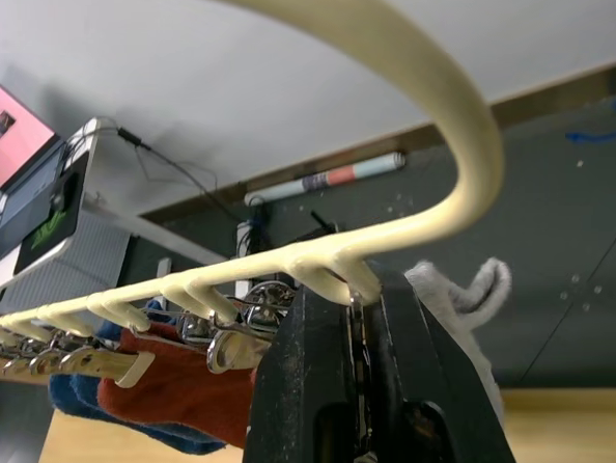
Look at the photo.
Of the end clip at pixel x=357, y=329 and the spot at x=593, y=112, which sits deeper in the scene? The spot at x=593, y=112.
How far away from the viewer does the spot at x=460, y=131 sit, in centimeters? 6.1 centimeters.
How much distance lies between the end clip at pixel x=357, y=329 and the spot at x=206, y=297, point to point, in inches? 1.3 inches.
